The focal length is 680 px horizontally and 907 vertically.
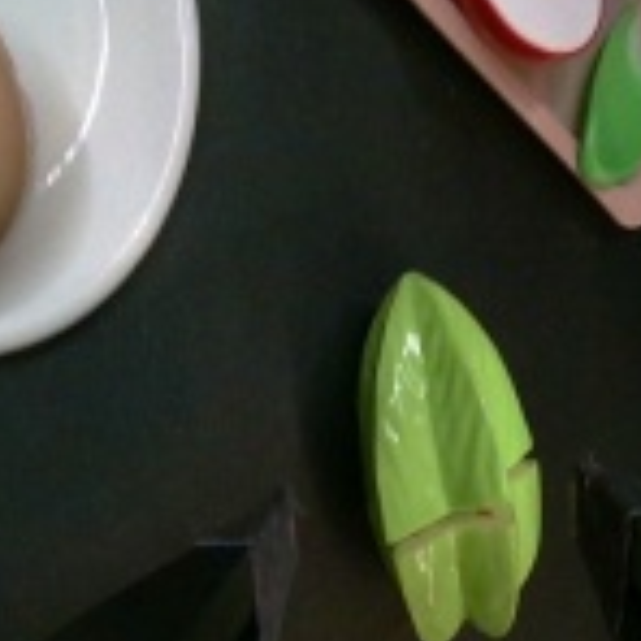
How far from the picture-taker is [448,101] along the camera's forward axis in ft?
0.616

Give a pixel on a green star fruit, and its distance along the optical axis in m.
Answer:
[452, 461], 0.153 m

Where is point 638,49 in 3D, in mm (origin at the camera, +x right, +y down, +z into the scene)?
(102, -65, 213)

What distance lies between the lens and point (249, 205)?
0.164 metres

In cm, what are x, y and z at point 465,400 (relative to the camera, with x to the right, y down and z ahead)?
(3.3, 1.4, 15.0)

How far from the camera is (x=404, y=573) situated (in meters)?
0.155

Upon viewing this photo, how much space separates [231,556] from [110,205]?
6.5 centimetres

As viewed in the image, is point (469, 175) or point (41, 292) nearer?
point (41, 292)

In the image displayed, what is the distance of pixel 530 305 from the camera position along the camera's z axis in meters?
0.207

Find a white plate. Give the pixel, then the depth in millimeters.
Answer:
(110, 175), 147 millimeters

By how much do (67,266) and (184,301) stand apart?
1.01 inches

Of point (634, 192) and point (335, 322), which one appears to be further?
point (634, 192)

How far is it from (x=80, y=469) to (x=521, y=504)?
0.099 meters

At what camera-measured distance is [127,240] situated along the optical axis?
5.78 inches

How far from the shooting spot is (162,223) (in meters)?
0.155

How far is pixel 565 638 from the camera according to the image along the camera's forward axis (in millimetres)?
224

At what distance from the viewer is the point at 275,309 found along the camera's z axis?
168mm

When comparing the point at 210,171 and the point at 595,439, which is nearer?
the point at 210,171

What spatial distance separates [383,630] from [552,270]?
9.9cm
